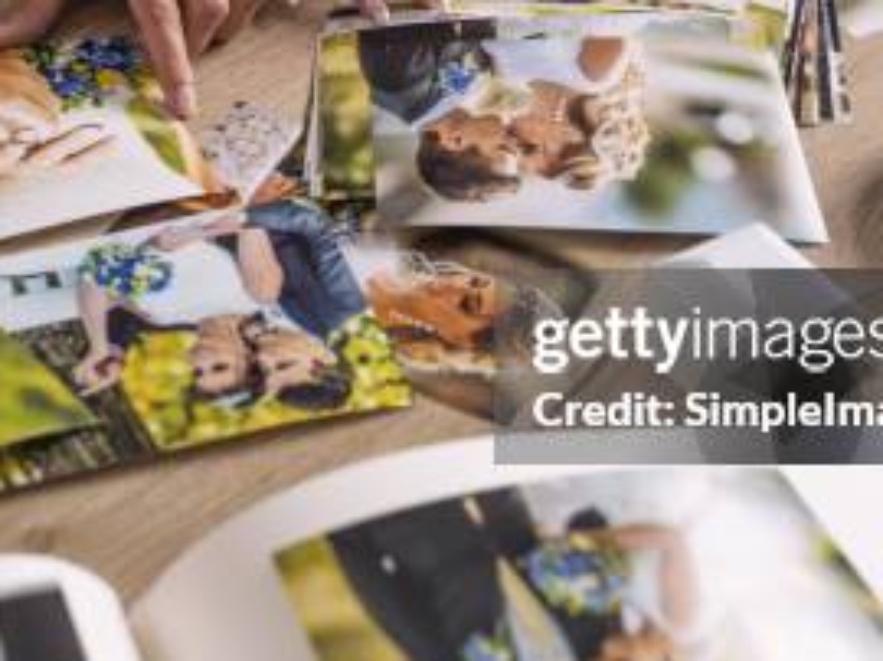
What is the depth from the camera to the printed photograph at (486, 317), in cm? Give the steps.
Edges: (362, 284), (596, 284)
True span parallel to the image plane ≈ 10.7 cm
Span in the image = 596 - 362 = 234 px
Focal length ≈ 1590 px
Distance = focal length * true span / span in the image = 1590 * 10.7 / 234 = 72.7 cm
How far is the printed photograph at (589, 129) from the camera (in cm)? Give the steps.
Edges: (373, 117), (800, 135)
True span parallel to the image plane ≈ 21.6 cm
Span in the image = sqrt((800 - 373)^2 + (135 - 117)^2) = 427 px
Distance = focal length * true span / span in the image = 1590 * 21.6 / 427 = 80.4 cm
